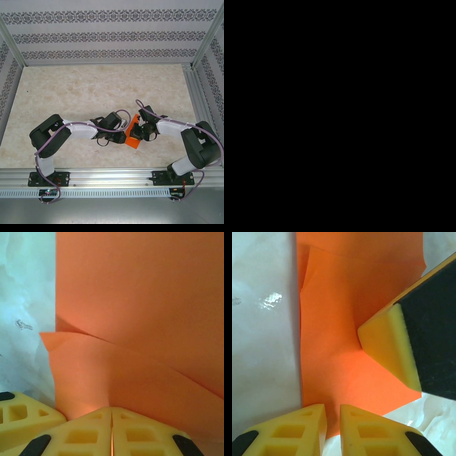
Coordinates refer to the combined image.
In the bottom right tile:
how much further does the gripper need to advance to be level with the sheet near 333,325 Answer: About 1.8 centimeters.
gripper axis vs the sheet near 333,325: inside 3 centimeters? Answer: Nope.
